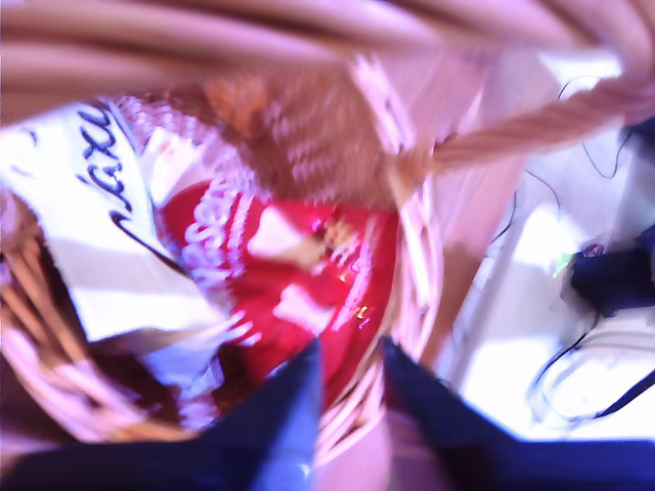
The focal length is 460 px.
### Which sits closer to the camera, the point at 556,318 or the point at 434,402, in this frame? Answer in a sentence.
It's the point at 434,402.

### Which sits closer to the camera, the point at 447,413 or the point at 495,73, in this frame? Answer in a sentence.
It's the point at 447,413.

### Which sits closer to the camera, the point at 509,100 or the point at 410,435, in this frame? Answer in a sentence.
It's the point at 410,435.

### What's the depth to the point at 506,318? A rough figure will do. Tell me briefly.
Approximately 34 cm.

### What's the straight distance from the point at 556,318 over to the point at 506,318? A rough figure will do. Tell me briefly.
4 cm

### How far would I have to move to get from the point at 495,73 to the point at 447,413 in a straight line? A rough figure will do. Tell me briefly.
36 cm or so.

